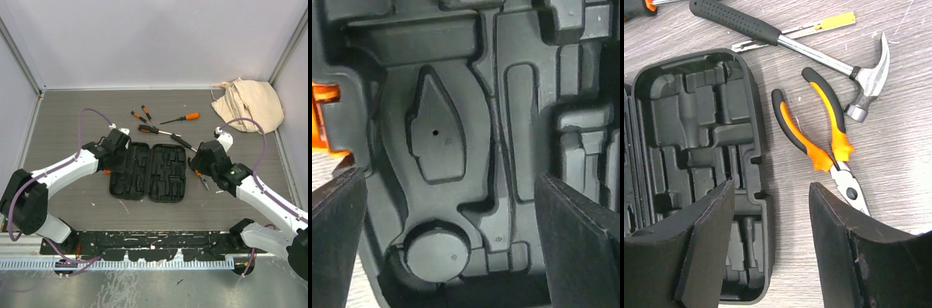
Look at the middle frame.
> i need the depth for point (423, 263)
~8.4 inches
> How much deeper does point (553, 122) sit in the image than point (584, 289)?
~3.6 inches
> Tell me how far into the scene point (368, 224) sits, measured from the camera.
~7.2 inches
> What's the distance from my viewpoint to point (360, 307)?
~9.8 inches
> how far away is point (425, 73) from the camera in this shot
~6.8 inches
